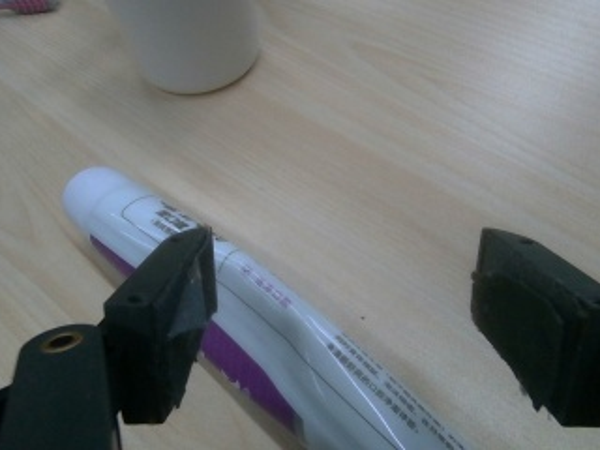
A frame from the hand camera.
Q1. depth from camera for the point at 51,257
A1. 17.1 cm

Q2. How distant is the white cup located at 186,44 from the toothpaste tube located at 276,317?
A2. 14.5 cm

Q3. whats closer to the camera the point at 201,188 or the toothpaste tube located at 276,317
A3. the toothpaste tube located at 276,317

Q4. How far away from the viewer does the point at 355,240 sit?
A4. 16.7 cm

